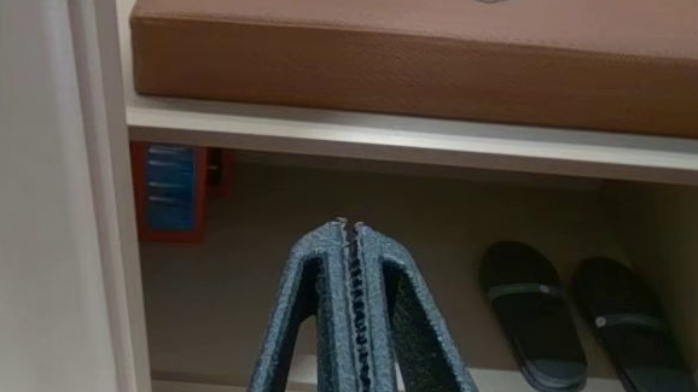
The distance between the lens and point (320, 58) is 79 centimetres.
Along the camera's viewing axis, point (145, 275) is 111 centimetres out.
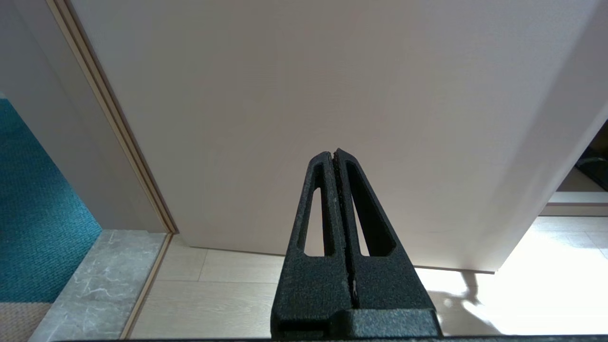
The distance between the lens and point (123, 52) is 58 centimetres.
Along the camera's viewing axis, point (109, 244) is 97 centimetres out.
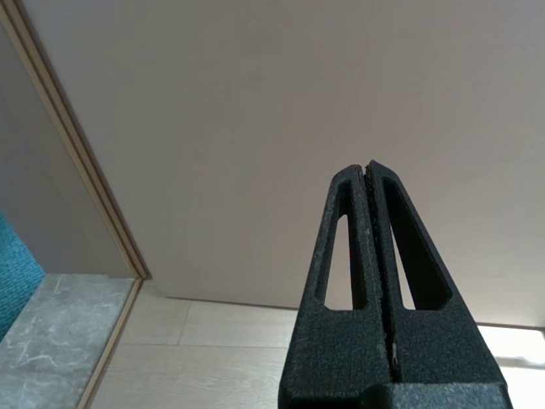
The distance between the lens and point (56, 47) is 64 centimetres.
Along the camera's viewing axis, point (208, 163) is 72 centimetres out.
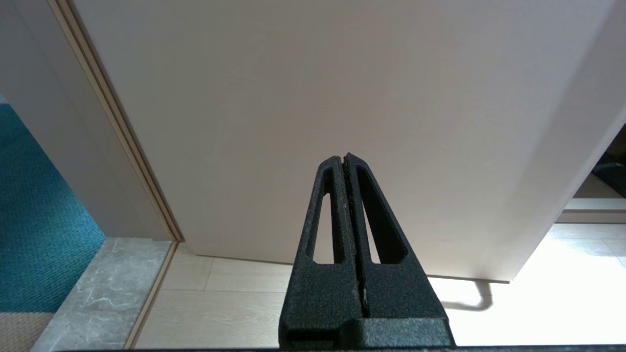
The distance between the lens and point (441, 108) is 57 centimetres.
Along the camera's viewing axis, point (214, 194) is 79 centimetres out.
